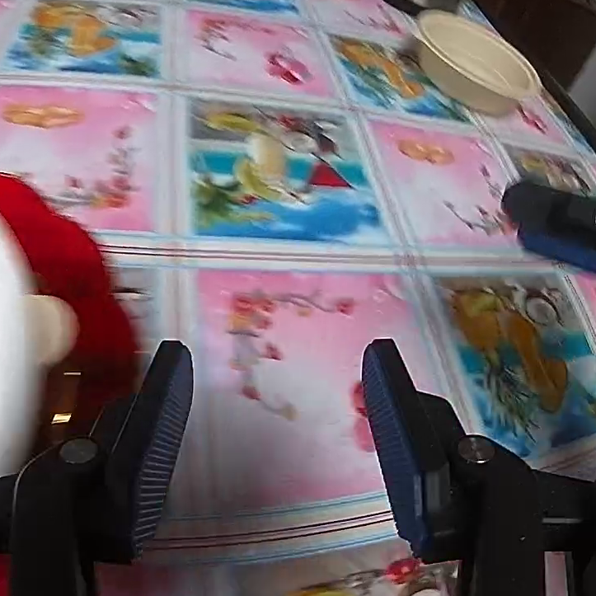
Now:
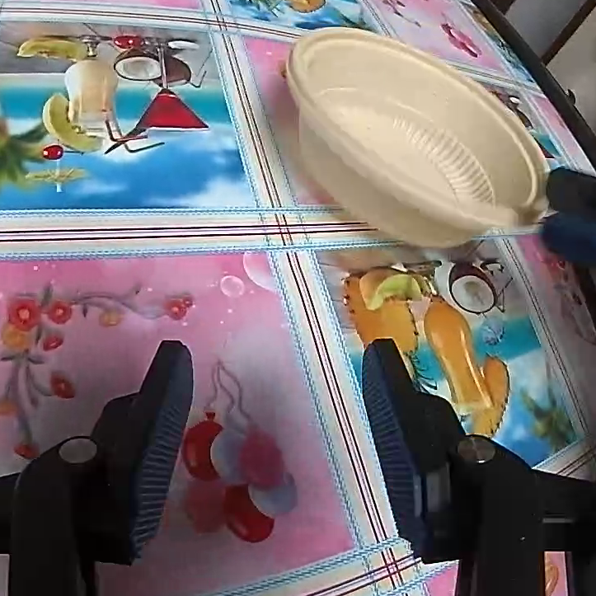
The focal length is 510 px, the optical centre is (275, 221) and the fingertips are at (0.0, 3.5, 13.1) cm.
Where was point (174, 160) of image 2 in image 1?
[333, 209]
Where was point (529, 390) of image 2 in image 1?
[583, 383]
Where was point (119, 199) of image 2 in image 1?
[300, 234]
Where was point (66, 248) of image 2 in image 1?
[267, 264]
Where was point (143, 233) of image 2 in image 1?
[318, 257]
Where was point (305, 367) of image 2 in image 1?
[429, 352]
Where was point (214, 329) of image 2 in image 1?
[369, 322]
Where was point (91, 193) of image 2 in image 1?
[280, 229]
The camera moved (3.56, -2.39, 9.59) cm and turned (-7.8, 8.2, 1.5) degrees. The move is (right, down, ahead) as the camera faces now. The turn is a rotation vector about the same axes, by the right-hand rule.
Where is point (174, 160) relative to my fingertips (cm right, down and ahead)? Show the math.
Same point in image 1: (333, 209)
Lens distortion: small
With the camera's turn undone = (333, 209) rotated by (7.8, -8.2, -1.5) degrees = (259, 138)
Disparity in x = 259 - 174 = 85 px
Pixels from centre = 259 - 275 = -16 px
Depth = (focal length * move right - pixels from centre * move ahead) / disparity = (510 * 3.56 - (-16) * 9.59) / 85 = (1815.6 - (-153.44)) / 85 = 1969.04 / 85 = 23.2 cm
Right of the camera = (x - centre x) * depth / focal length = (174 - 275) * 23.2 / 510 = -4.6 cm
Down from the camera = (y - centre y) * depth / focal length = (160 - 221) * 23.2 / 510 = -2.8 cm
Offset = (right, down, depth) - fingertips = (-4.6, -2.8, 23.2) - (0.0, 3.5, 13.1) = (-4.6, -6.3, 10.1) cm
If I closed now, would that point be between the fingertips? no
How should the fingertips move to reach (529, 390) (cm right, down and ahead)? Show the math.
Same point in image 1: (583, 383)
Lens distortion: too large to triangulate
Depth ≈ 22.4 cm
Right of the camera ≈ 12.8 cm
Down from the camera ≈ 8.5 cm
Offset = (right, down, depth) - fingertips = (12.8, 8.5, 22.4) - (0.0, 3.5, 13.1) = (12.8, 5.0, 9.3) cm
If I closed now, would that point be between the fingertips? no
